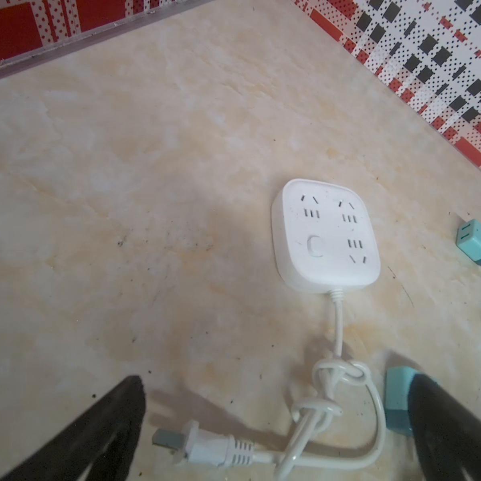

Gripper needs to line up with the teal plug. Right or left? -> right
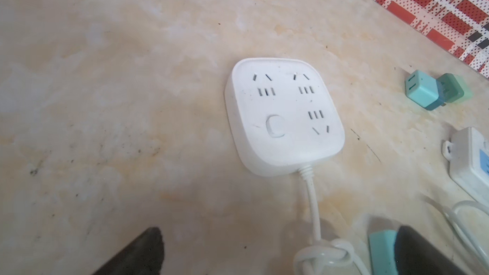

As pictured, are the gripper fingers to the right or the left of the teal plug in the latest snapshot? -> left
